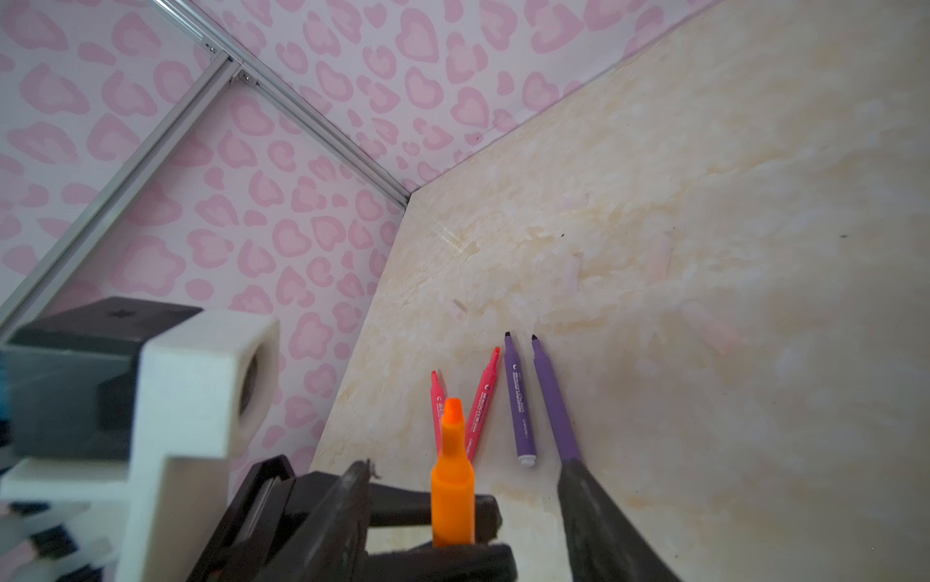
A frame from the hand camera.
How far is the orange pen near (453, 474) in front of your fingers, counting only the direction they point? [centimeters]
0.8 centimeters

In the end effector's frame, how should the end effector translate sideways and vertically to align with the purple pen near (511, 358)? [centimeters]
Right by 5.3 centimeters and down by 11.5 centimeters

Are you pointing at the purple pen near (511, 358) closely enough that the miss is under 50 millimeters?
No

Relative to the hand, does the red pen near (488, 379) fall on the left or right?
Right

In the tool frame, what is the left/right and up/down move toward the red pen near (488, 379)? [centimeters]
Right by 3.1 centimeters and down by 13.8 centimeters

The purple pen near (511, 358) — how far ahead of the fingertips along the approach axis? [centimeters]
20.1 centimeters

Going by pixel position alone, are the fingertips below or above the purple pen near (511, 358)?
Below

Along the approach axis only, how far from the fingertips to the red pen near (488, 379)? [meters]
0.201 meters

